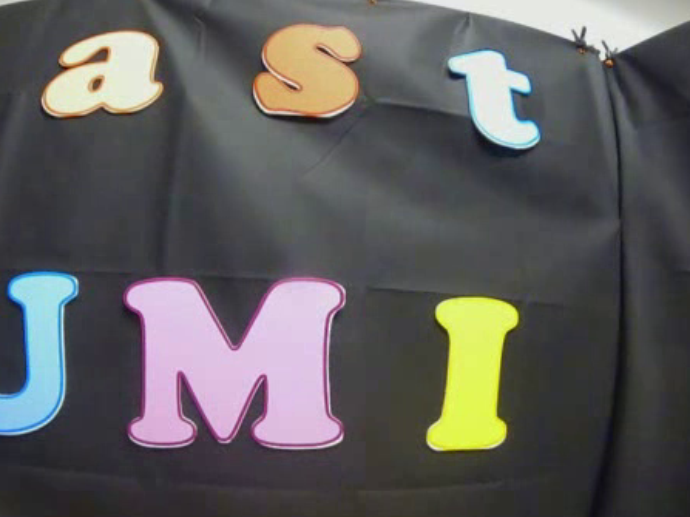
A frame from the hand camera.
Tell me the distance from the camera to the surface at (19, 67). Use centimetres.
85 cm.
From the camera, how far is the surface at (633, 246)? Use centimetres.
100 cm.
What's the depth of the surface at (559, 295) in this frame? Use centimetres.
94 cm.
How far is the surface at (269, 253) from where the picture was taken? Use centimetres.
85 cm.
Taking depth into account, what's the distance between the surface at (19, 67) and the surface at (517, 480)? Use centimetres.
142 cm.
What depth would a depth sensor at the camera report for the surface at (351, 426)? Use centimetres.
81 cm.
